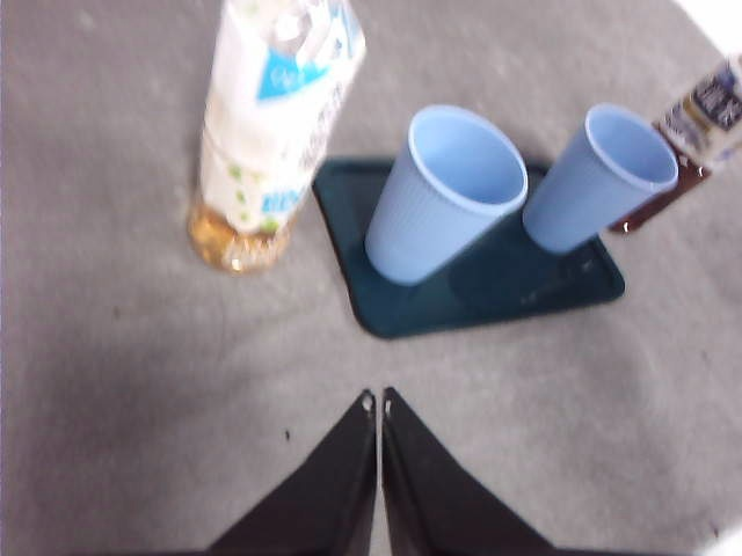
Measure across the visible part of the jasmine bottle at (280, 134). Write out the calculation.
Physical size ≈ 6.2 cm
Opposite edges: (204, 121), (327, 143)
Size in pixels = √((327 - 204)² + (143 - 121)²) = 125 px
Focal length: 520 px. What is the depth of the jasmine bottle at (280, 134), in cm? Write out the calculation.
Depth = focal length · physical size / size in pixels = 520 · 6.2 / 125 = 25.8 cm
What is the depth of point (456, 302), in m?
0.401
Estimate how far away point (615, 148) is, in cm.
44.1
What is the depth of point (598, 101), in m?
0.656
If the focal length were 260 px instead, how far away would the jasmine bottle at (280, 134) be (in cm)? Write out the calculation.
Depth = focal length · physical size / size in pixels = 260 · 6.2 / 125 = 12.9 cm
